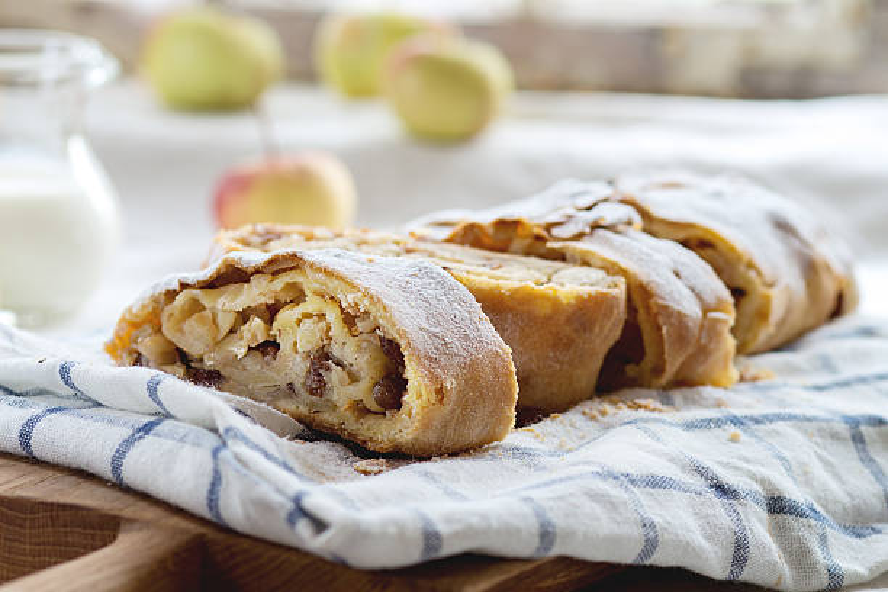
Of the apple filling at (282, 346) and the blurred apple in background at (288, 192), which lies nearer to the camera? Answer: The apple filling sits closer.
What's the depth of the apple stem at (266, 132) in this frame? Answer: 102.9 cm from the camera.
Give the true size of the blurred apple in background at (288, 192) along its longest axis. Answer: 6.1 cm.
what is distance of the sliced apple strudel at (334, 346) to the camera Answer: That's 53.0 cm.
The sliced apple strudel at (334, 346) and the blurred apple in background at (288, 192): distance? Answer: approx 38.4 cm
